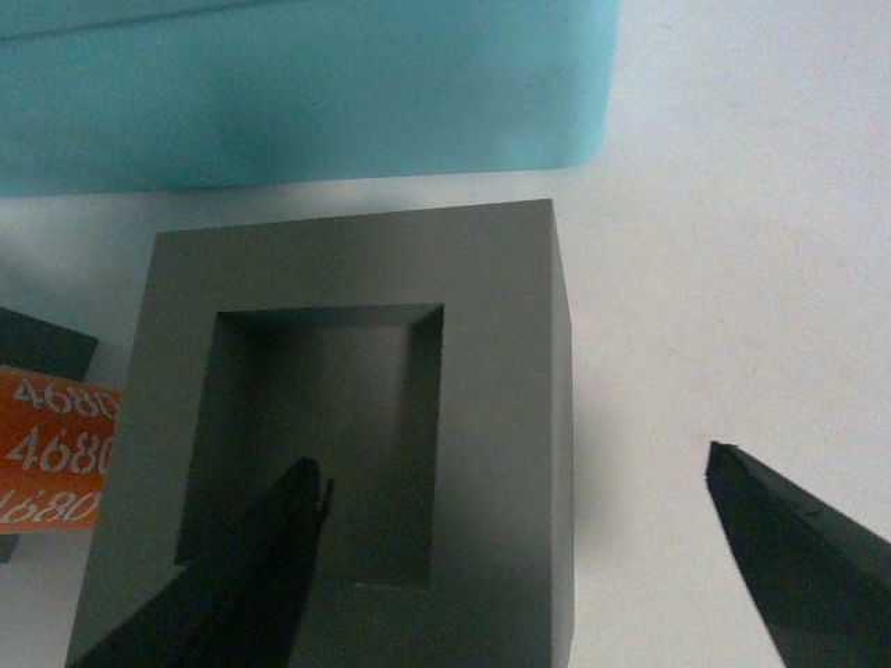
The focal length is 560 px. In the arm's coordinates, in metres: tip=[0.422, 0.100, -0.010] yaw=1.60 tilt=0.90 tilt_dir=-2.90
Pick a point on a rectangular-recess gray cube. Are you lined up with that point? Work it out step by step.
Rectangular-recess gray cube: pixel (501, 320)
Where the gripper would land if lowered vertically: (489, 465)
Gap right in the picture ≈ 0.004 m
Gap up in the picture ≈ 0.025 m
Picture right, in the arm's axes = (cos(yaw), sin(yaw)) = (cos(1.60), sin(1.60)) = (-0.029, 1.000)
Picture up, in the arm's axes = (-sin(yaw), cos(yaw)) = (-1.000, -0.029)
Move = gap right · picture right + gap up · picture up = 0.004 · (-0.029, 1.000) + 0.025 · (-1.000, -0.029) = (-0.025, 0.003) m
Goal = tip + move = (0.422, 0.100) + (-0.025, 0.003) = (0.397, 0.103) m
Distance to move = √((-0.025)² + 0.003²) = 0.025 m
Lined up (within 0.02 m)? 0.025 ≥ 0.02, so no
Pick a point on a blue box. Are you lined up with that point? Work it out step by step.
Blue box: pixel (279, 96)
Where the gripper would land if lowered vertically: (489, 465)
Gap right in the picture ≈ -0.065 m
Gap up in the picture ≈ 0.112 m
Picture right, in the arm's axes = (cos(yaw), sin(yaw)) = (cos(1.60), sin(1.60)) = (-0.029, 1.000)
Picture up, in the arm's axes = (-sin(yaw), cos(yaw)) = (-1.000, -0.029)
Move = gap right · picture right + gap up · picture up = -0.065 · (-0.029, 1.000) + 0.112 · (-1.000, -0.029) = (-0.110, -0.068) m
Goal = tip + move = (0.422, 0.100) + (-0.110, -0.068) = (0.312, 0.032) m
Distance to move = √((-0.110)² + (-0.068)²) = 0.129 m
Lined up (within 0.02 m)? 0.129 ≥ 0.02, so no
